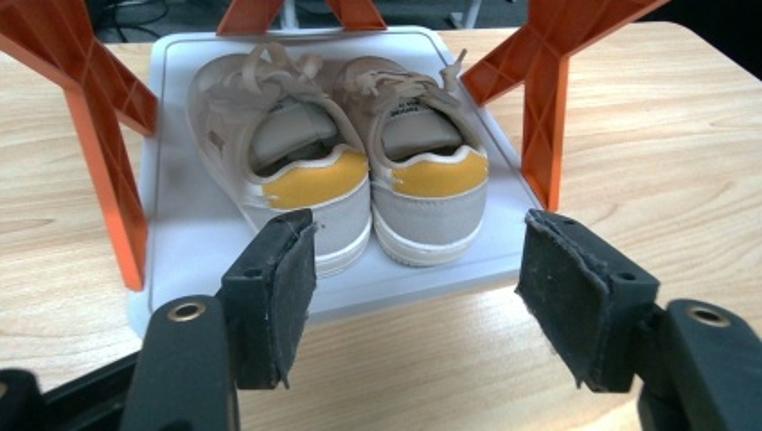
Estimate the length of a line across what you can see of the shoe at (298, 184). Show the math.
Real size ≈ 13.4 cm
Edge pixels: (234, 56), (341, 269)
Apparent size = sqrt((341 - 234)^2 + (269 - 56)^2) = 238 px
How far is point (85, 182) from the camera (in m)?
0.23
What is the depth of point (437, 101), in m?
0.20
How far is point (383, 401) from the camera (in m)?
0.18
